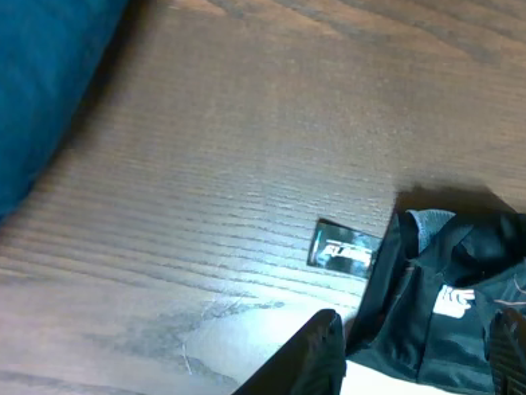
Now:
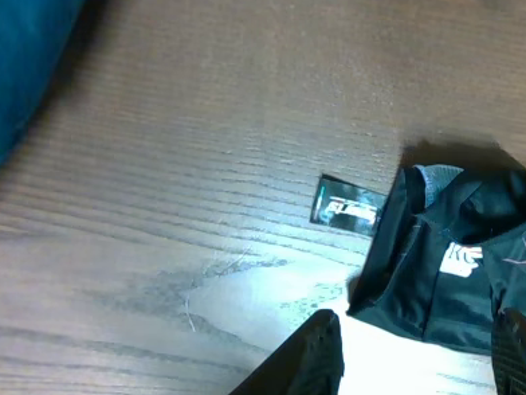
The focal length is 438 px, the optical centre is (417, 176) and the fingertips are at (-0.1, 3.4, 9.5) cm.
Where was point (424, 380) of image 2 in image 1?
out of view
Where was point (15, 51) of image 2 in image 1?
[34, 107]
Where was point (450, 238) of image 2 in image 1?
[442, 281]
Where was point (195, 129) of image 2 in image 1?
[198, 176]
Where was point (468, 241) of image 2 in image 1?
[460, 284]
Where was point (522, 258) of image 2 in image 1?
[514, 299]
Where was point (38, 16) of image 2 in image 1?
[57, 77]
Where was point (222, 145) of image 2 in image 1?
[223, 191]
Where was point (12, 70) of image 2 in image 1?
[31, 126]
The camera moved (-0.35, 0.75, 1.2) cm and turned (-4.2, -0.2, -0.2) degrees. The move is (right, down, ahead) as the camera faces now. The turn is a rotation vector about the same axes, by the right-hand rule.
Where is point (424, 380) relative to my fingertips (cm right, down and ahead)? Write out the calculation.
Same point in image 1: out of view, so can't triangulate
Depth by eye ≈ 31.6 cm
Right of the camera = (x - centre x) · depth / focal length = (424 - 417) · 31.6 / 438 = 0.5 cm
Down from the camera = (y - centre y) · depth / focal length = (380 - 176) · 31.6 / 438 = 14.7 cm
Offset = (right, down, depth) - fingertips = (0.5, 14.7, 31.6) - (-0.1, 3.4, 9.5) = (0.6, 11.3, 22.1) cm
Between the fingers? no
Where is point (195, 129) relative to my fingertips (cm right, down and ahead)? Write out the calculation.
Same point in image 1: (198, 176)
Lens distortion: small
With the camera's turn undone = (198, 176) rotated by (4.2, 0.2, 0.2) degrees = (199, 143)
Shift in y = 143 - 129 = 14 px
Pixels from centre = 143 - 176 = -33 px
Depth = (focal length · move down - pixels from centre · move ahead) / shift = (438 · 0.75 - (-33) · 1.2) / 14 = (328.5 - (-39.6)) / 14 = 368.1 / 14 = 26.3 cm
Right of the camera ≈ -13.5 cm
Down from the camera ≈ -2.9 cm
Offset = (right, down, depth) - fingertips = (-13.5, -2.9, 26.3) - (-0.1, 3.4, 9.5) = (-13.4, -6.3, 16.8) cm
Between the fingers? no
